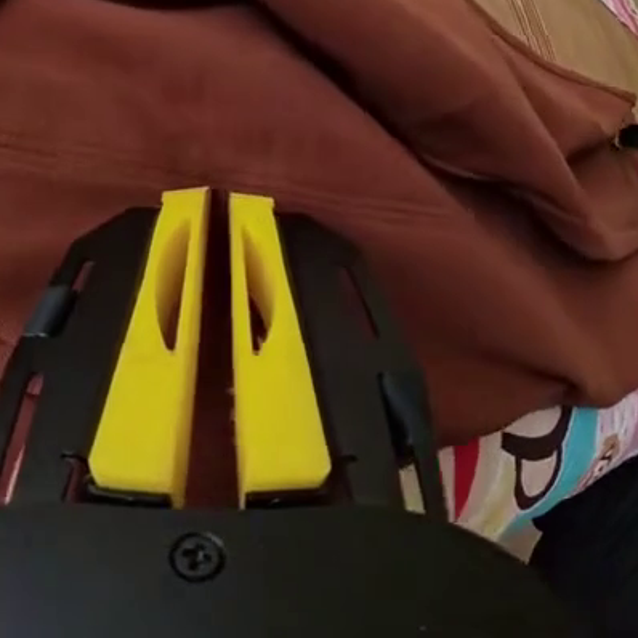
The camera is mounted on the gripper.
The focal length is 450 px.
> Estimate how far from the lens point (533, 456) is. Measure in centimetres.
31.3
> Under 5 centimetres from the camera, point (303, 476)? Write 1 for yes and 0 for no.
0
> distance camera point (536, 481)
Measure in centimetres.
31.9
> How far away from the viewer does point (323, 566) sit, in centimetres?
5.6
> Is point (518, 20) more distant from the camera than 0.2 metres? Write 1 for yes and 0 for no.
1
